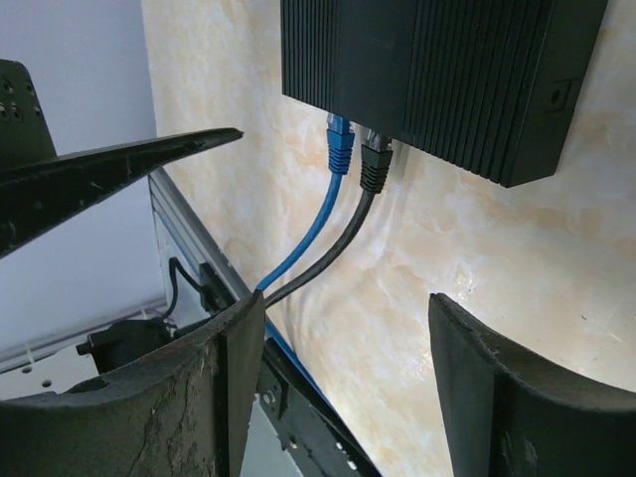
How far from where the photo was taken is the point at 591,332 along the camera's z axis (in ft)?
0.480

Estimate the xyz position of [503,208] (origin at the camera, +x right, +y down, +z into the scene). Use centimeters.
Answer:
(7.3, -1.2, 16.4)

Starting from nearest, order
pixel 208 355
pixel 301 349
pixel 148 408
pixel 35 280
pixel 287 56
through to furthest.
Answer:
1. pixel 148 408
2. pixel 208 355
3. pixel 287 56
4. pixel 301 349
5. pixel 35 280

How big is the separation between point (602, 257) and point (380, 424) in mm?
210

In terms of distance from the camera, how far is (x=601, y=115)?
0.408 ft

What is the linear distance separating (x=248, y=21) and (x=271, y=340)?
277mm

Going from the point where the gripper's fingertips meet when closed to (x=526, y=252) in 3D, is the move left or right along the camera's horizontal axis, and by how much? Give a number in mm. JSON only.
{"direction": "right", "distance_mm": 71}

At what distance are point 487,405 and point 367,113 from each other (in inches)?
5.05

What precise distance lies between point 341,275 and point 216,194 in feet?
0.692

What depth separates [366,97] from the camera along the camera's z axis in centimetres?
17.4

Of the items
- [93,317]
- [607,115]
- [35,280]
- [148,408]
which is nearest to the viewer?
[148,408]

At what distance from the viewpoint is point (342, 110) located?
0.189m

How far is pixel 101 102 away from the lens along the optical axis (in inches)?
22.80

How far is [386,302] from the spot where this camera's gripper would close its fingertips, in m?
0.107

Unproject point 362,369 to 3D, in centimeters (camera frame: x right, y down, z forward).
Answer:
(3.1, 9.1, 29.6)

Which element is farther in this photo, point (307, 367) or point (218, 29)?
point (307, 367)

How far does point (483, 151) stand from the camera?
13.4 centimetres

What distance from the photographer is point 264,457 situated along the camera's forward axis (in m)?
0.571

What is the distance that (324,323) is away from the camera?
1.067 ft

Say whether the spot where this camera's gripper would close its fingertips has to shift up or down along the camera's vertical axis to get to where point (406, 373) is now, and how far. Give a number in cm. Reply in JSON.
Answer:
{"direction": "down", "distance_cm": 5.9}

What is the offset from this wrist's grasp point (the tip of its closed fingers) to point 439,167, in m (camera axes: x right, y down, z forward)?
(0.044, -0.053, 0.037)

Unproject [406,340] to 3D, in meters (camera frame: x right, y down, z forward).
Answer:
(0.051, 0.058, 0.242)

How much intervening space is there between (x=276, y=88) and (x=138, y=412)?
0.254 metres

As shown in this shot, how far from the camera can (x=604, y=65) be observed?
4.72 inches

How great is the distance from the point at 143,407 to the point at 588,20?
0.467 feet

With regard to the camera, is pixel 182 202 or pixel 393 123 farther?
pixel 182 202

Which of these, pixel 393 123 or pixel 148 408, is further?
pixel 393 123
